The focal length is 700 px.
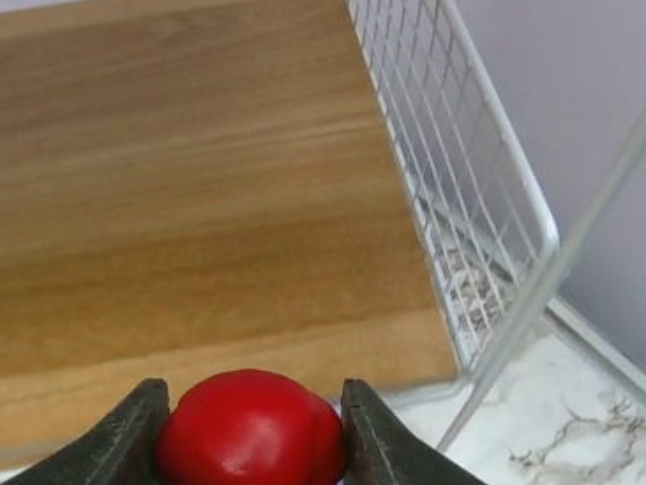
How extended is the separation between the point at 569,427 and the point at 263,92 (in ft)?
1.049

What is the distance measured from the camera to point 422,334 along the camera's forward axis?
213 mm

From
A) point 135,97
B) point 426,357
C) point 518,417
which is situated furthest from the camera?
point 518,417

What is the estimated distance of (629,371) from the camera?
488mm

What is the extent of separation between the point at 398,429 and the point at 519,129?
0.390 meters

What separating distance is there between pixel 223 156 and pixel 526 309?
0.418 feet

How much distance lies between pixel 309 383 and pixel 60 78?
15.7cm

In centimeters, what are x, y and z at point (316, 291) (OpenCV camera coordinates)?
(-0.2, 1.6, 22.0)

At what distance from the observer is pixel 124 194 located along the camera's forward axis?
240 millimetres

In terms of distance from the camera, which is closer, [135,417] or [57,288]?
[135,417]

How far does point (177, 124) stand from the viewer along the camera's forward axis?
0.257 metres

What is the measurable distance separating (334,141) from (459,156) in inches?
11.98

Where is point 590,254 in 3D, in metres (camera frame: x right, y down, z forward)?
(0.182, 0.009, 0.483)

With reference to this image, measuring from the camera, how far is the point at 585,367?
479 millimetres

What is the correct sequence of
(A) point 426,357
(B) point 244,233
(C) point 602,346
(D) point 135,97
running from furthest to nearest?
(C) point 602,346, (D) point 135,97, (B) point 244,233, (A) point 426,357

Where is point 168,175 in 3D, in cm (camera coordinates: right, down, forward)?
(-5.4, -2.3, 24.4)

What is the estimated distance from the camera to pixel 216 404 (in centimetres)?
11.4

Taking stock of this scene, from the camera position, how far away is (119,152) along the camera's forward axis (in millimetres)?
250

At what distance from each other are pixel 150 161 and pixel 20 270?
0.059 m

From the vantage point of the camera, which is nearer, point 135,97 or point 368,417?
point 368,417

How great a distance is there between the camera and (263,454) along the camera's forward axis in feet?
0.351

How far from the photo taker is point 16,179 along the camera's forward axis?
24.3cm

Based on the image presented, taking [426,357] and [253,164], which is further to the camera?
[253,164]
